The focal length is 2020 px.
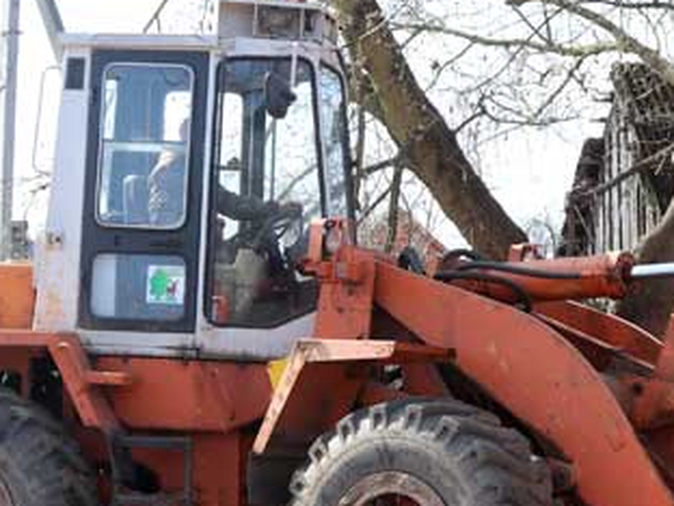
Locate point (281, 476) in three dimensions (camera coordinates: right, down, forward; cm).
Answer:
(-27, 109, 983)

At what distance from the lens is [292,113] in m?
10.1

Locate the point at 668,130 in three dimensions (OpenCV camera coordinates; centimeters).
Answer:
(339, -125, 2061)

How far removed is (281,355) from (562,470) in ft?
5.59

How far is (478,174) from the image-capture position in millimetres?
13274

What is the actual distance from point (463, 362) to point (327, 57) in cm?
189

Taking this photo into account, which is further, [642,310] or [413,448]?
[642,310]

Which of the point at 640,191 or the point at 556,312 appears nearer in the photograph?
the point at 556,312

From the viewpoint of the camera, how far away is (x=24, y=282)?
34.4ft

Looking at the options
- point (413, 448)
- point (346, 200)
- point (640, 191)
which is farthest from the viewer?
point (640, 191)

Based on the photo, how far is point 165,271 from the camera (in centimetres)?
1007

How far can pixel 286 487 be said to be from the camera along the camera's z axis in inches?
388

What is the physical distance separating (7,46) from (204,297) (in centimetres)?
1311

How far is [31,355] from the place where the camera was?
34.3 feet

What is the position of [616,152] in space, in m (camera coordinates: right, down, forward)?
(2.96, -1.06, 21.35)

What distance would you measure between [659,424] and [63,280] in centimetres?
307

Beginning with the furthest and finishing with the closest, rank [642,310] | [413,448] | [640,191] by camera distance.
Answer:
[640,191] → [642,310] → [413,448]

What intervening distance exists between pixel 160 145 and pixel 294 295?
3.28ft

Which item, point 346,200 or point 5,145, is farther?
point 5,145

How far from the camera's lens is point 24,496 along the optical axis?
389 inches

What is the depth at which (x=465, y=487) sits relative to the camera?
862 cm

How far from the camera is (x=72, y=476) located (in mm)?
9907

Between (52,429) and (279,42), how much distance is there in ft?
7.22
